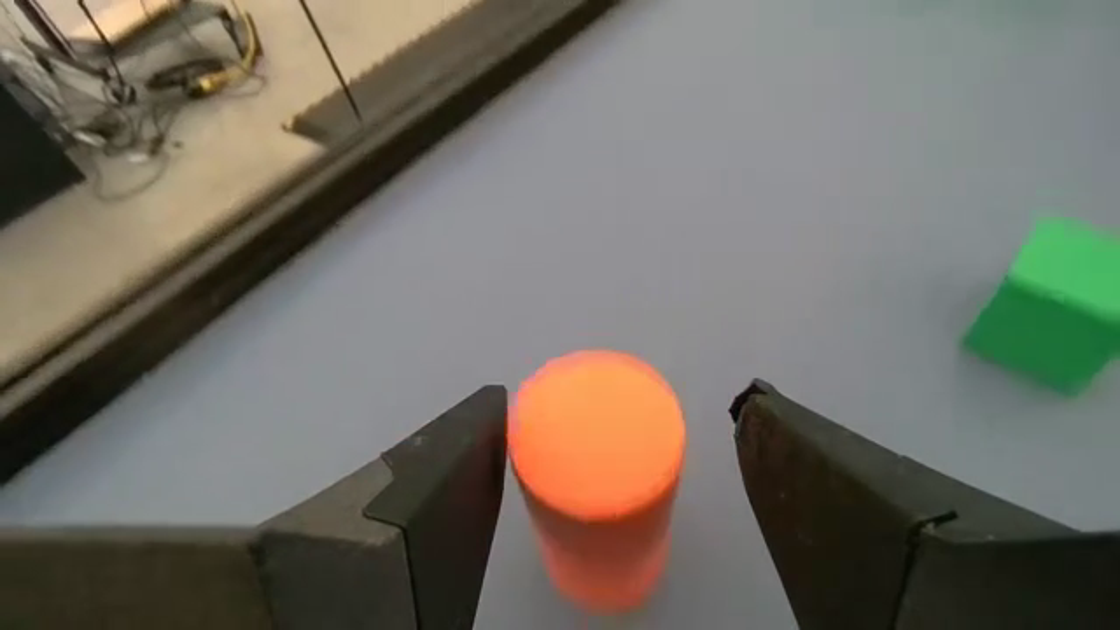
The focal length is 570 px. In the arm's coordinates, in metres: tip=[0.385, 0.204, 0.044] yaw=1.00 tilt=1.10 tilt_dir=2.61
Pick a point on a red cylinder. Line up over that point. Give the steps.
Red cylinder: at (597, 447)
Where the gripper would land: (616, 419)
Offset right in the image ≈ -0.004 m
Offset up in the image ≈ -0.011 m
Image right, in the arm's axes = (cos(yaw), sin(yaw)) = (cos(1.00), sin(1.00)) = (0.540, 0.841)
Image up, in the arm's axes = (-sin(yaw), cos(yaw)) = (-0.841, 0.540)
Move = offset right × image right + offset up × image up = -0.004 × (0.540, 0.841) + (-0.011) × (-0.841, 0.540) = (0.007, -0.009) m
Goal = tip + move = (0.385, 0.204) + (0.007, -0.009) = (0.392, 0.195) m
Distance to move = √(0.007² + (-0.009)²) = 0.011 m
Lined up before the move (within 0.02 m)? 0.011 < 0.02, so yes
